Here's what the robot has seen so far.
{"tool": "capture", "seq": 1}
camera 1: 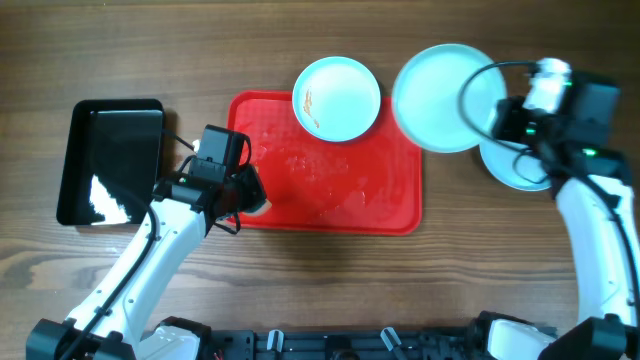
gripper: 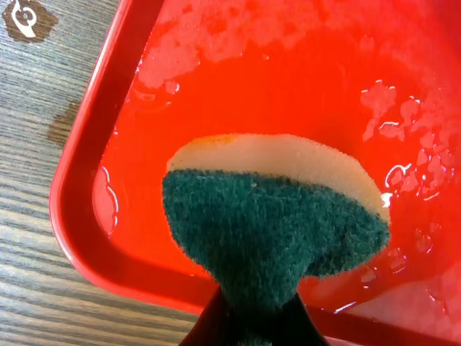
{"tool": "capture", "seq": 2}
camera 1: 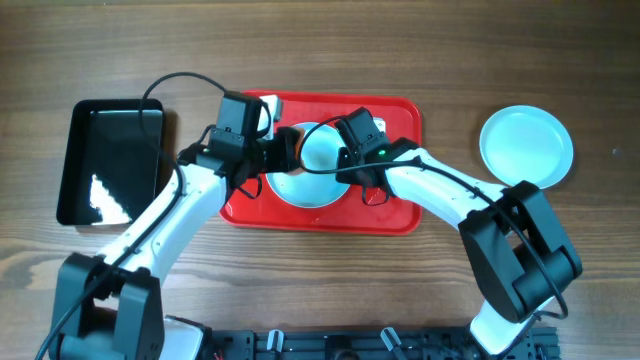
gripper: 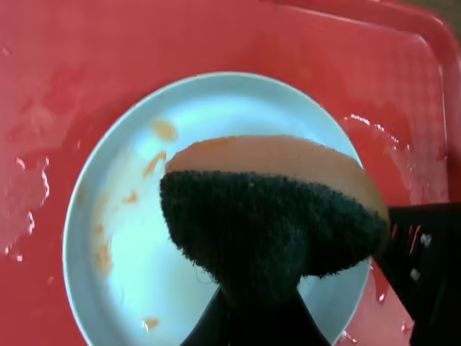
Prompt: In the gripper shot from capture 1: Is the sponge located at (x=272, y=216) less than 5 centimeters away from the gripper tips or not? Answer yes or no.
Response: Yes.

